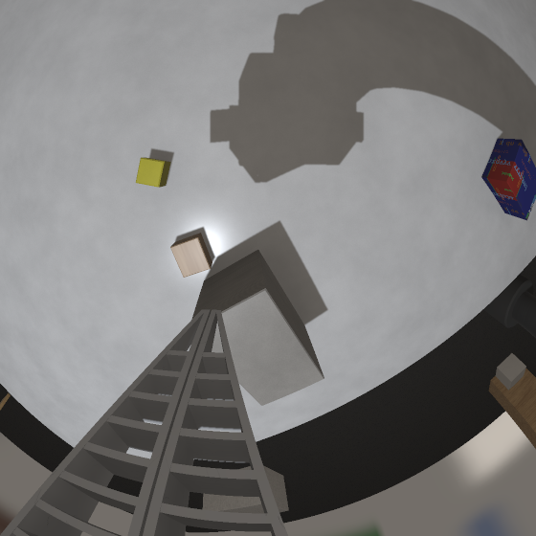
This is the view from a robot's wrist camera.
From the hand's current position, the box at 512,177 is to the right.
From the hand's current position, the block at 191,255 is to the left.
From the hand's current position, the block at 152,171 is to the left.
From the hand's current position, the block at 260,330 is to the right.
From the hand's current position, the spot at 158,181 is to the left.
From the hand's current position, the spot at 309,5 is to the right.
